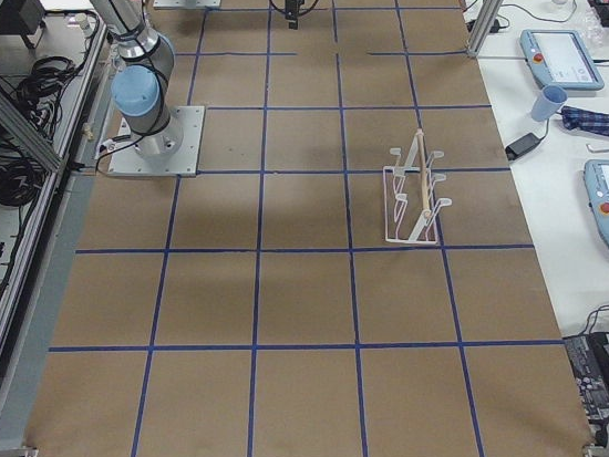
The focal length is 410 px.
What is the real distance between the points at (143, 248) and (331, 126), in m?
0.643
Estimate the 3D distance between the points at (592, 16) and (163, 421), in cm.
199.7
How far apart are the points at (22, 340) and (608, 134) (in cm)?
234.9
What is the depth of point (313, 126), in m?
1.262
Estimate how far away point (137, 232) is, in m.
1.087
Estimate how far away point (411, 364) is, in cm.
92.4
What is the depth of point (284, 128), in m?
1.260
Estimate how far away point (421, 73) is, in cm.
136.6
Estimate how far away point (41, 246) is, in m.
1.923
